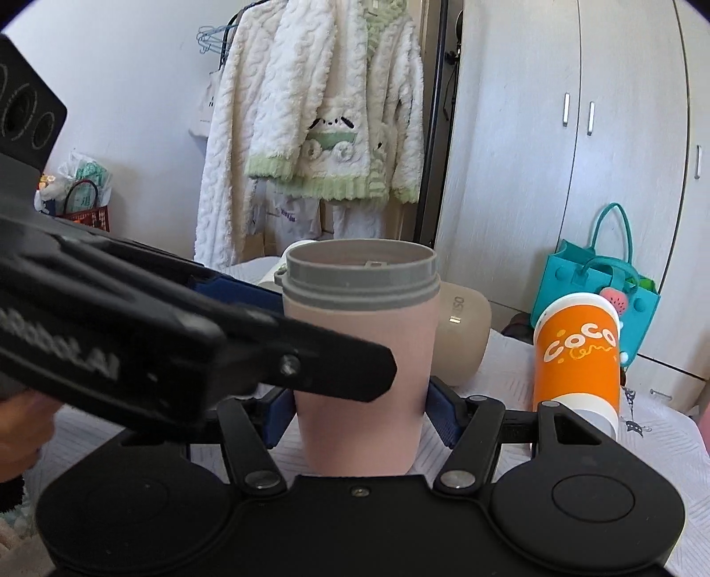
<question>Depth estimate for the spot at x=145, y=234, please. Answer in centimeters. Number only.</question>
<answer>115.5</answer>
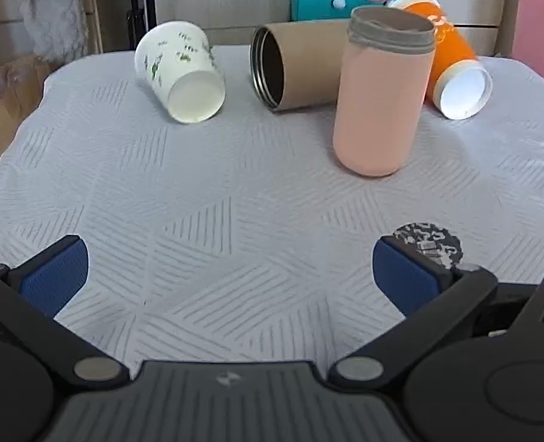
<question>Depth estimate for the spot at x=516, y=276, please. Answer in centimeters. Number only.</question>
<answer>26.0</answer>
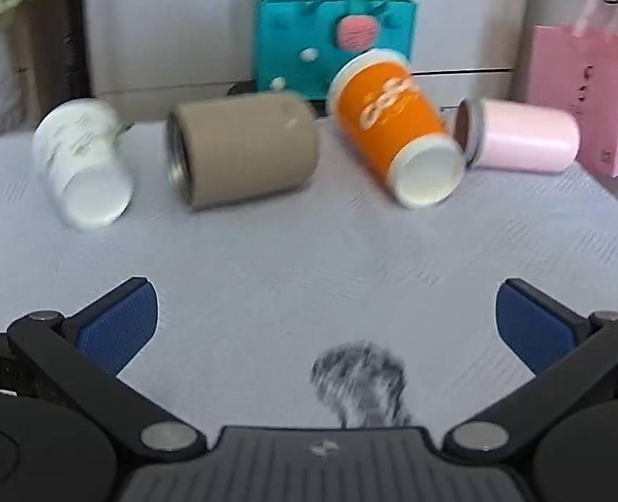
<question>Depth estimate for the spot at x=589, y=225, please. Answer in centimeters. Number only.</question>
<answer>40.8</answer>
